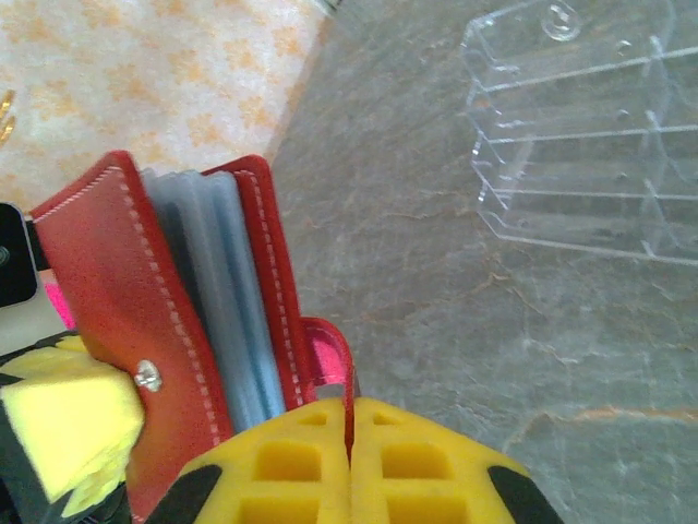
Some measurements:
spatial distance the point at column 605, row 240 to the rack at column 589, row 143: 60 millimetres
more distant of the rack at column 589, row 143 / the point at column 363, row 403: the rack at column 589, row 143
Euclidean the holder at column 165, row 284–the point at column 363, row 403: 49 millimetres
spatial distance the point at column 204, row 428 to the point at column 395, row 106: 431 millimetres
nearest pick (the point at column 204, row 428, the point at column 147, row 489): the point at column 204, row 428
sensor-to-holder at column 165, row 284 distance: 91 millimetres
farther from lens, the point at column 605, row 240 or the point at column 64, row 376: the point at column 605, row 240
front-most of the point at column 466, row 231, the point at column 395, row 106: the point at column 466, row 231
